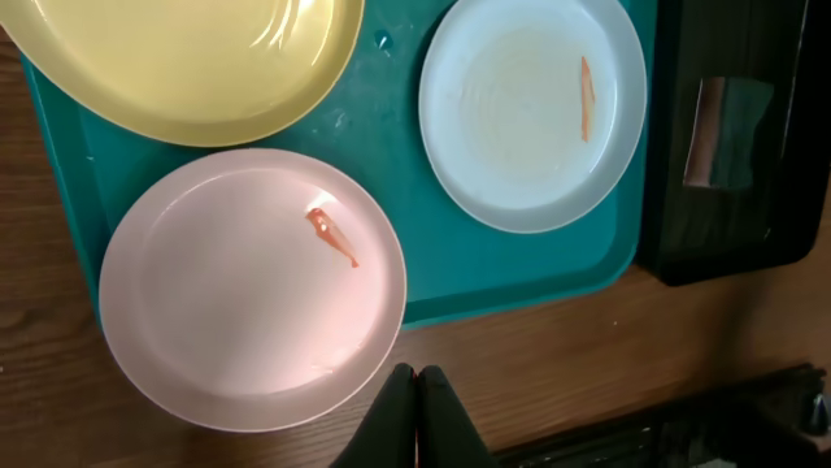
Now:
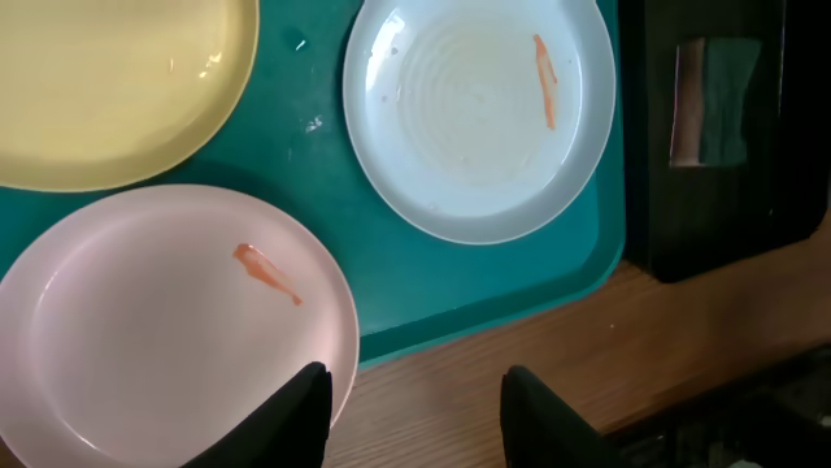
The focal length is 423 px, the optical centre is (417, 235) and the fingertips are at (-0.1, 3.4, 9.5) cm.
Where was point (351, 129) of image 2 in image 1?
[422, 119]
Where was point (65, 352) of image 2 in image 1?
[159, 287]
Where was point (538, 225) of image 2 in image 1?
[565, 222]
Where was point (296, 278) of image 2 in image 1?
[357, 244]
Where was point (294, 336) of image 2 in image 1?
[347, 293]
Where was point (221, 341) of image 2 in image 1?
[286, 291]
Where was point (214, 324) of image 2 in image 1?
[283, 275]
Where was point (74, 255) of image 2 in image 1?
[180, 200]
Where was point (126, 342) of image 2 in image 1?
[208, 283]
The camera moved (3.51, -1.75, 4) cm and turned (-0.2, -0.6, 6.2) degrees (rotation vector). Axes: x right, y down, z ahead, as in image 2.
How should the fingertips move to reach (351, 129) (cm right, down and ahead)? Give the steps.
Match in image 1: (422, 119)
Lens distortion: small
With the camera's turn undone = (422, 119) rotated by (0.2, 0.6, -6.2) degrees = (414, 117)
Parallax in x = 414 - 351 = 63 px
Pixels from centre = 414 - 417 = -3 px
Depth = (focal length · move right - pixels from centre · move ahead) / parallax = (423 · 3.51 - (-3) · 4) / 63 = (1484.73 - (-12)) / 63 = 1496.73 / 63 = 23.8 cm
Right of the camera = (x - centre x) · depth / focal length = (351 - 417) · 23.8 / 423 = -3.7 cm
Down from the camera = (y - centre y) · depth / focal length = (129 - 235) · 23.8 / 423 = -6.0 cm
From the fingertips = (right, down, depth) - fingertips = (-3.7, -6.0, 23.8) - (-0.1, 3.4, 9.5) = (-3.6, -9.4, 14.3) cm
Between the fingers? no
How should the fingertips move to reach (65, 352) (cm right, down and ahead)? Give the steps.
Match in image 1: (159, 287)
Lens distortion: small
With the camera's turn undone = (159, 287) rotated by (0.2, 0.6, -6.2) degrees = (172, 312)
Parallax in x = 172 - 65 = 107 px
Pixels from centre = 172 - 417 = -245 px
Depth = (focal length · move right - pixels from centre · move ahead) / parallax = (423 · 3.51 - (-245) · 4) / 107 = (1484.73 - (-980)) / 107 = 2464.73 / 107 = 23.0 cm
Right of the camera ≈ -19.4 cm
Down from the camera ≈ 6.5 cm
From the fingertips = (right, down, depth) - fingertips = (-19.4, 6.5, 23.0) - (-0.1, 3.4, 9.5) = (-19.3, 3.1, 13.5) cm
Between the fingers? no
